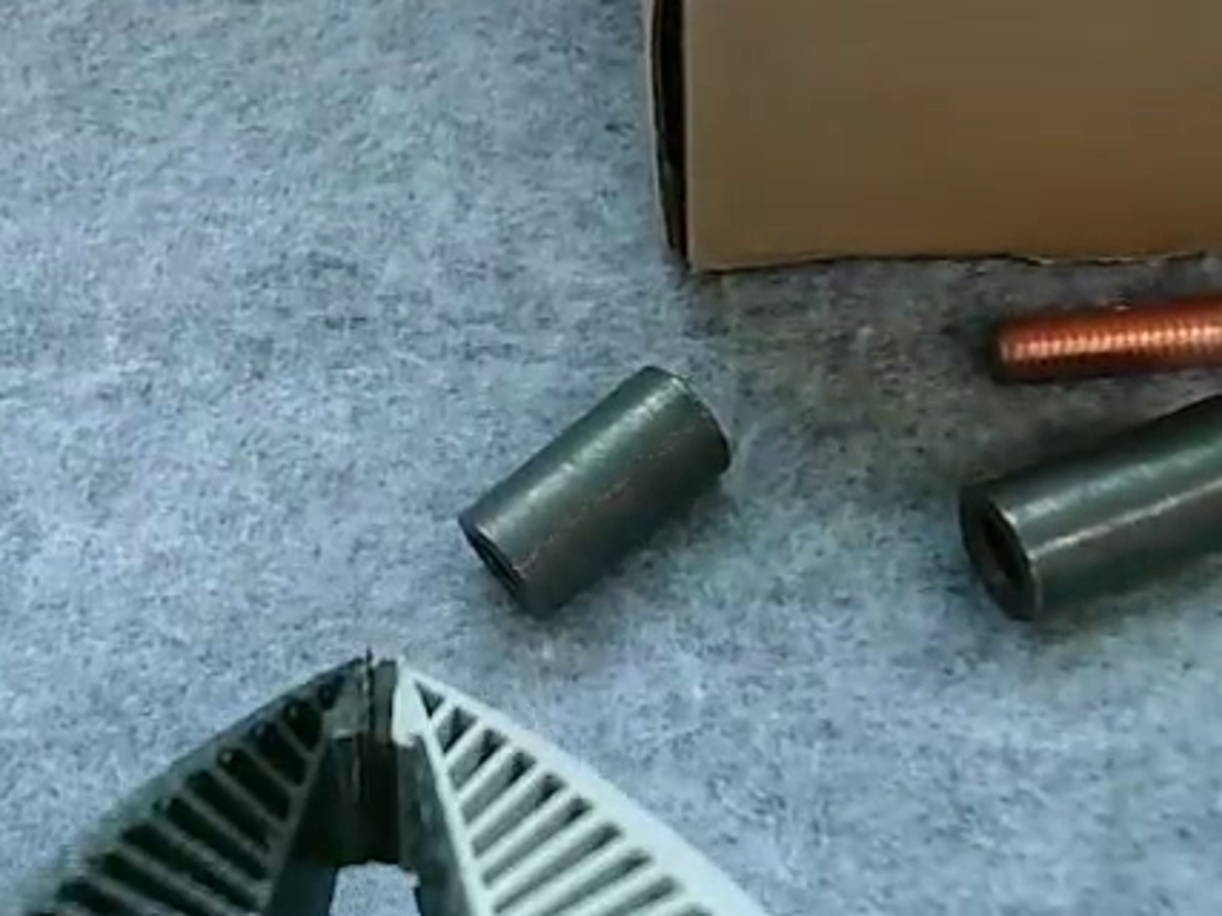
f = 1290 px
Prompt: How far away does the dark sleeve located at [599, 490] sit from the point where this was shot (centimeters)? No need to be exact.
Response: Maybe 16cm.

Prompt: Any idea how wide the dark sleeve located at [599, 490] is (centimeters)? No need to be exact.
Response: I'd say 2cm.

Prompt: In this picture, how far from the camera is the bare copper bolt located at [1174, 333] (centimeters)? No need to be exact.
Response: Its depth is about 17cm.

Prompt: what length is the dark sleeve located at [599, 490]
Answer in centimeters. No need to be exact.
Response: It measures roughly 3cm.

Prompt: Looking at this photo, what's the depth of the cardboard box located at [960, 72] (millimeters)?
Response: Roughly 146mm from the viewpoint.

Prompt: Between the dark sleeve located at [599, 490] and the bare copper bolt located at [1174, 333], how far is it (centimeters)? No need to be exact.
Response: The distance is about 8cm.

